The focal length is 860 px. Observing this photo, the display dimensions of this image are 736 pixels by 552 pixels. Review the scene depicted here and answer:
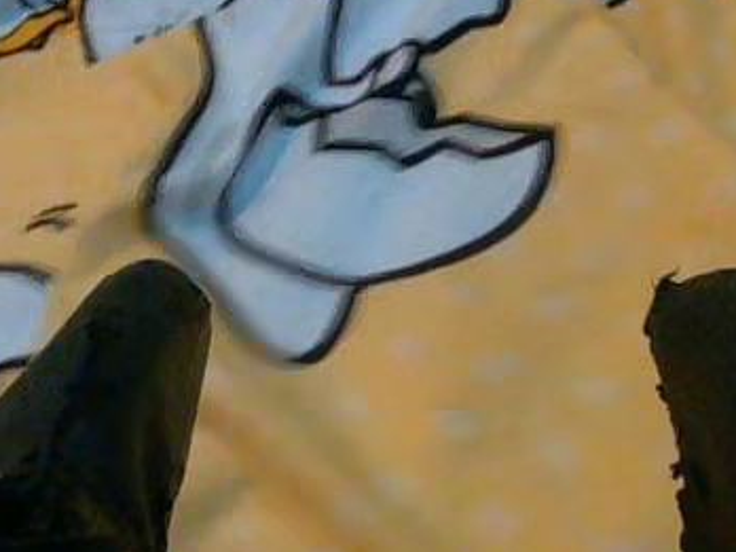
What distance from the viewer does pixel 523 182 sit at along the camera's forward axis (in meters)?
0.310

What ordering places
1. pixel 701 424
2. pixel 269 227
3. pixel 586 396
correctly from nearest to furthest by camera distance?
pixel 701 424, pixel 586 396, pixel 269 227

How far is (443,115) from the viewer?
13.15 inches

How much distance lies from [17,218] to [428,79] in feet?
0.579

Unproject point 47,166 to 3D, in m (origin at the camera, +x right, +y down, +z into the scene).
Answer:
(-0.144, -0.049, 0.381)

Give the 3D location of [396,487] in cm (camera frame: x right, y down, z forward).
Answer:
(0.8, 5.9, 24.2)

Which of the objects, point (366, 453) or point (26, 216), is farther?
point (26, 216)

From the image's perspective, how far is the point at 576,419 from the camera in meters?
0.246

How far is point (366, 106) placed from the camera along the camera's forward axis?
0.341 metres

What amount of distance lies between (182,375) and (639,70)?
0.289 meters

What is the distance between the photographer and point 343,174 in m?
0.324

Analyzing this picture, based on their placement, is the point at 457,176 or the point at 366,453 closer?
the point at 366,453

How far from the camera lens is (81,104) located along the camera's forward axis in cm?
41.5

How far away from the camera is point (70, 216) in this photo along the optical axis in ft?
1.101

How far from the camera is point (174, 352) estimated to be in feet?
0.301

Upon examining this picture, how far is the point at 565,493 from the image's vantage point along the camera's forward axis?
0.764 feet

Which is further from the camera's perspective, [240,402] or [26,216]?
[26,216]

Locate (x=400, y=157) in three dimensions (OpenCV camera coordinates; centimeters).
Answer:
(1.2, -4.6, 32.7)

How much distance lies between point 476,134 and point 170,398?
0.253 m

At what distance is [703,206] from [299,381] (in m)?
0.147

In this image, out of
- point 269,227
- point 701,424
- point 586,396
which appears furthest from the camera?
point 269,227

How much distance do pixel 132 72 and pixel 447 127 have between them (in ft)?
0.543
